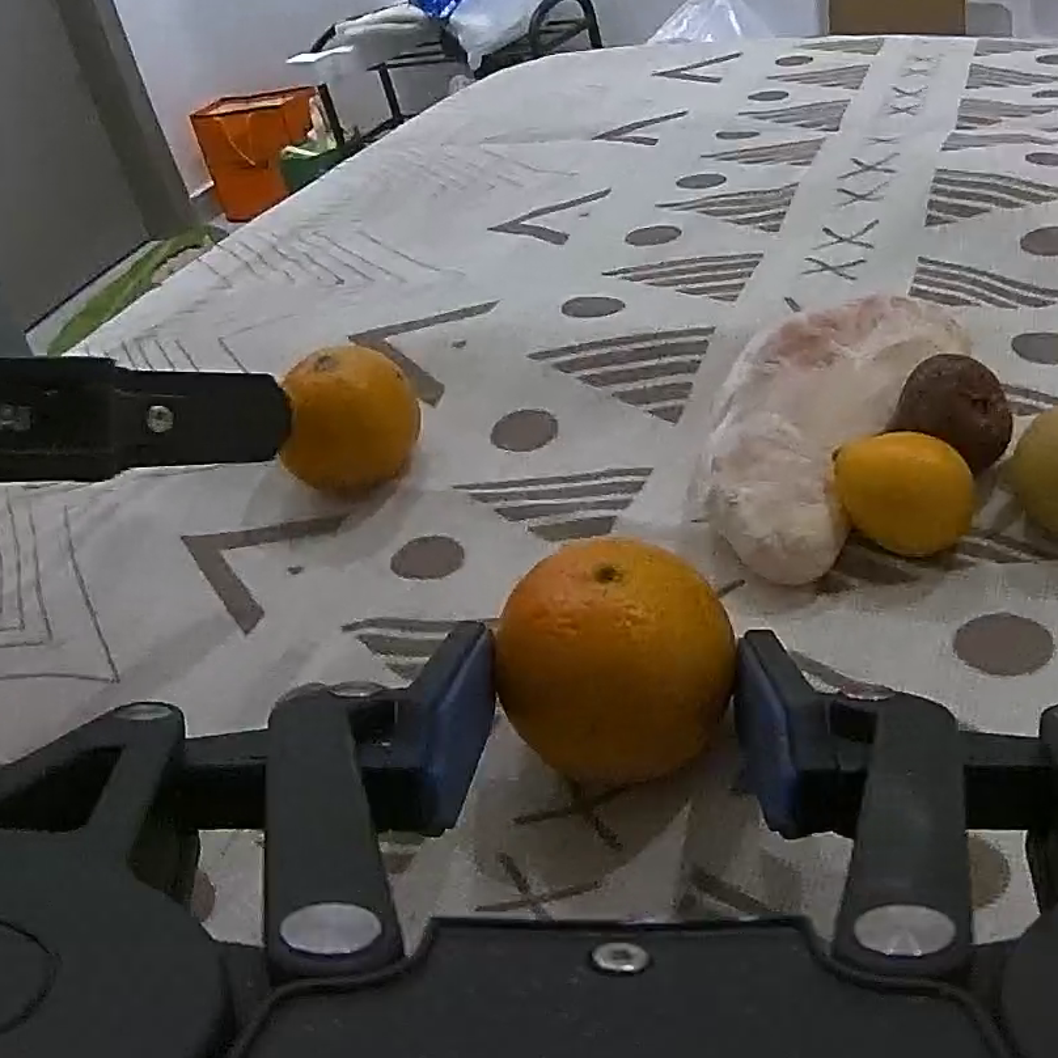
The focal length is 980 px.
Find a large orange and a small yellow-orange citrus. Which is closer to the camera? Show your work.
Large orange: at (617, 659), depth ~ 12.6 cm
Small yellow-orange citrus: at (905, 491), depth ~ 18.4 cm
Comparison: 12.6 < 18.4
Answer: large orange
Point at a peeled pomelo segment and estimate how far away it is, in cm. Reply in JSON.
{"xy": [788, 440], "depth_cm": 20.5}
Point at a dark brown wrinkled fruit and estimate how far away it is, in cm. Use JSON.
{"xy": [956, 407], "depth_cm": 19.5}
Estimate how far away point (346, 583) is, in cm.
22.0
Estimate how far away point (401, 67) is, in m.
2.037
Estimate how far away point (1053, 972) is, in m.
0.049
